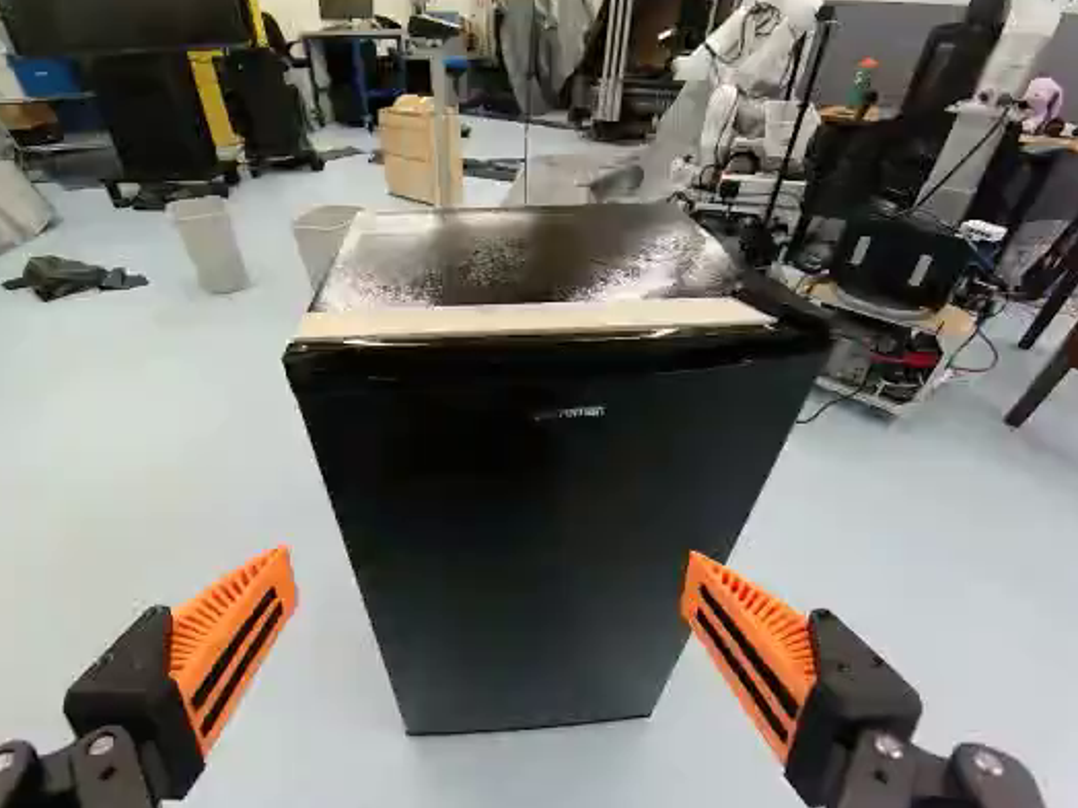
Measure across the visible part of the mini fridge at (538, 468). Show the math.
Actual size ≈ 46.2 cm
Edges: (323, 476), (774, 460)
Apparent size = sqrt((774 - 323)^2 + (476 - 460)^2) = 451 px
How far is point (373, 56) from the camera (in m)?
5.92
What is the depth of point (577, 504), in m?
0.53
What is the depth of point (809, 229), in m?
2.51
